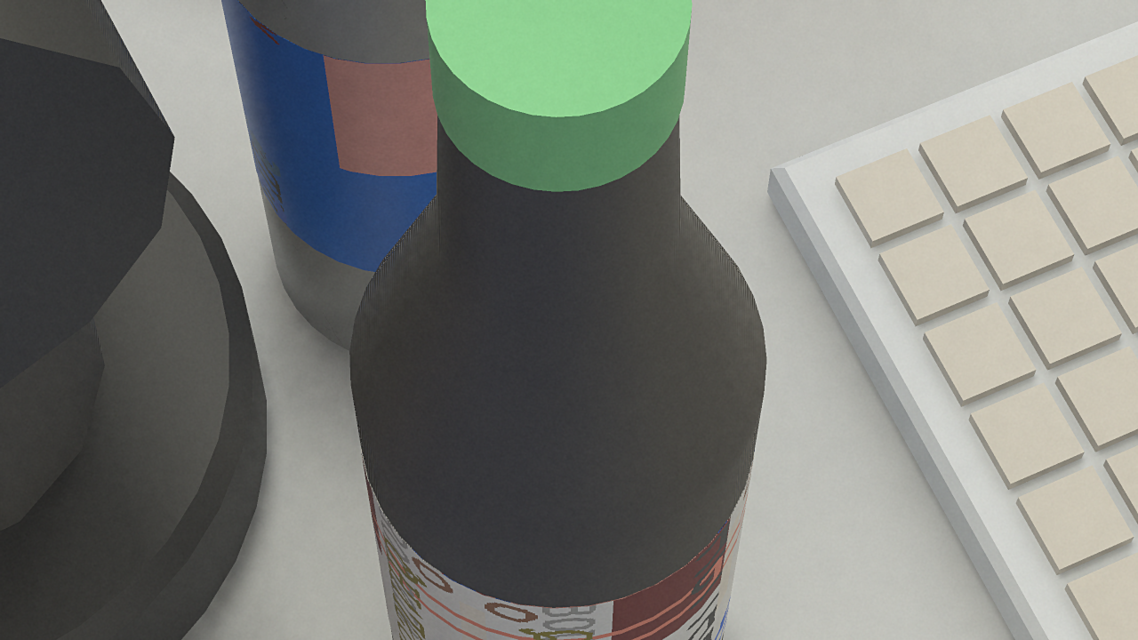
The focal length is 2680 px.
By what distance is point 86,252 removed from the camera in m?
0.382

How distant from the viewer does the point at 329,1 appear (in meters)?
0.418

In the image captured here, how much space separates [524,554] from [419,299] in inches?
1.66

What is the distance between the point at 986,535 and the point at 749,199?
0.091 metres

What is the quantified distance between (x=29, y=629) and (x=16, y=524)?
21mm

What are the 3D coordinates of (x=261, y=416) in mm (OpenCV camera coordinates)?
(-59, 19, 516)

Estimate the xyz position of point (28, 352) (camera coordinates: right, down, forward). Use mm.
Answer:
(-81, 5, 398)

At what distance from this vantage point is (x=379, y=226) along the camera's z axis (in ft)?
1.586

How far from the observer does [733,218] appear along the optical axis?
0.551 metres

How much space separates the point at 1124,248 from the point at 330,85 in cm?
17.7

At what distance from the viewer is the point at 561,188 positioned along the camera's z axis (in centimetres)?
30.9

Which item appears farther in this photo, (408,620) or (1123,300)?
(1123,300)

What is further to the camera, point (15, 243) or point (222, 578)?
point (222, 578)

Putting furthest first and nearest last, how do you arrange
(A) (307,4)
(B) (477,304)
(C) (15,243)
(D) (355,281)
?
(D) (355,281), (A) (307,4), (C) (15,243), (B) (477,304)

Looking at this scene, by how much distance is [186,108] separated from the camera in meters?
0.562

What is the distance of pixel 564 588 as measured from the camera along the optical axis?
38.5 cm

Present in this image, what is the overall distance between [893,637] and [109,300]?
16.2cm

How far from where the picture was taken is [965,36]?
0.571 meters

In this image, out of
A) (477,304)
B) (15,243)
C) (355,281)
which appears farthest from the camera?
(355,281)

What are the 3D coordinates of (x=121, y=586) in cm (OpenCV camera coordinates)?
(-8.0, 4.8, 47.8)

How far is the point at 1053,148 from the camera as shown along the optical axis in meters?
0.539

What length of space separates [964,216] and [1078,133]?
0.098 ft
